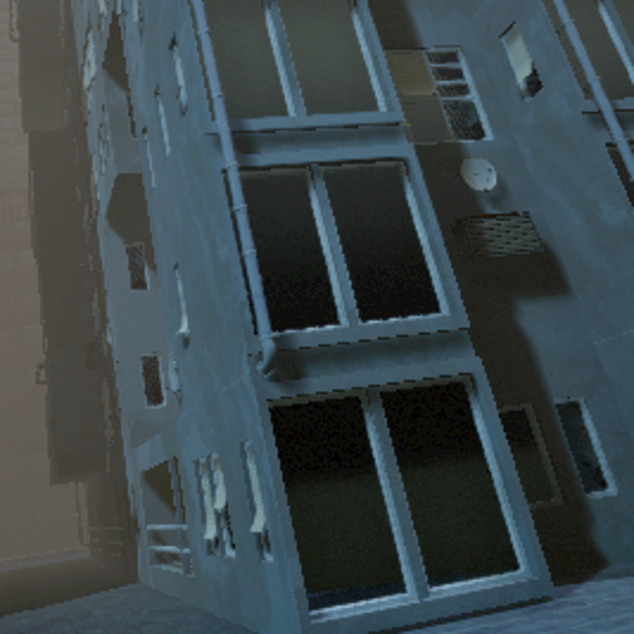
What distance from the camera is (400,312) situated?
10.6m

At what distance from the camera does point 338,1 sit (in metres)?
11.7

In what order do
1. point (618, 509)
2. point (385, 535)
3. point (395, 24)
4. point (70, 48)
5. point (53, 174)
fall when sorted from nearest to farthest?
point (385, 535) → point (618, 509) → point (395, 24) → point (70, 48) → point (53, 174)

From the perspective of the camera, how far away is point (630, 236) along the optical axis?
12102 millimetres

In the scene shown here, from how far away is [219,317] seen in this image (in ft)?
34.3

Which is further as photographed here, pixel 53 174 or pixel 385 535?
pixel 53 174

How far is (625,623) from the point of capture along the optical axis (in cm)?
850

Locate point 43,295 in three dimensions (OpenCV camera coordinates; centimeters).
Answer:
(-923, -69, 2487)

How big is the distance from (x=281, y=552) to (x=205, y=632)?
259cm

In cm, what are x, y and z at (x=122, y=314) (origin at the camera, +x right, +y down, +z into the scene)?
(-511, -9, 1967)

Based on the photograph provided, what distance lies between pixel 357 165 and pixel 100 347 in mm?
14573

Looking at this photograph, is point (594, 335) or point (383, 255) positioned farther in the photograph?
point (594, 335)

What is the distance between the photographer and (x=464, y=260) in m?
12.7

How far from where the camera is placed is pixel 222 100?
9.92 metres

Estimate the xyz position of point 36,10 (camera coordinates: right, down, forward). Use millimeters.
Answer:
(-11058, -12131, 27214)

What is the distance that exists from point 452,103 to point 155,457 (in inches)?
356

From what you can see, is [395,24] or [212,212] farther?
[395,24]

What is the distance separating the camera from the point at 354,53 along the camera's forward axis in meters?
11.5

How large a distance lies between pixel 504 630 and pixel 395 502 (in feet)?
5.28

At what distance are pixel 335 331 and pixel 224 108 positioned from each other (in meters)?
3.23

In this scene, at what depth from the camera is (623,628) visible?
27.3 feet

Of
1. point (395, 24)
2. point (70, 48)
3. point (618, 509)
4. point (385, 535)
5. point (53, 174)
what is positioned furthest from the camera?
point (53, 174)

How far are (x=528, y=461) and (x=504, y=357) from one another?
4.76 feet
